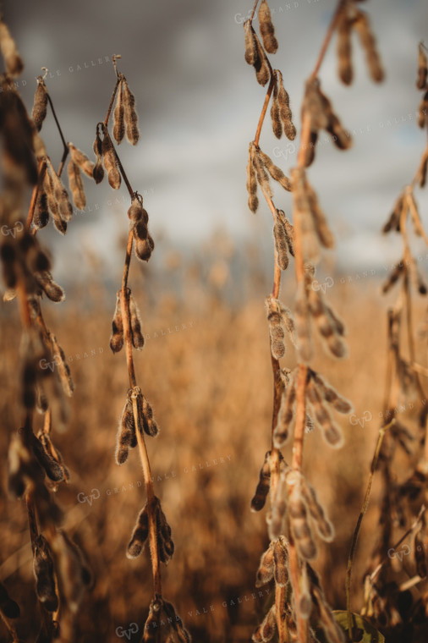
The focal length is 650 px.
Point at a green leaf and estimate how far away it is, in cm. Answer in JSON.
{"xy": [359, 628], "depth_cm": 45.3}
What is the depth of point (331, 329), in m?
0.359
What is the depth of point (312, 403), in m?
0.373
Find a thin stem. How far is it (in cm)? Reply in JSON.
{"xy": [138, 423], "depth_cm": 43.3}
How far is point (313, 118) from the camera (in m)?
0.338
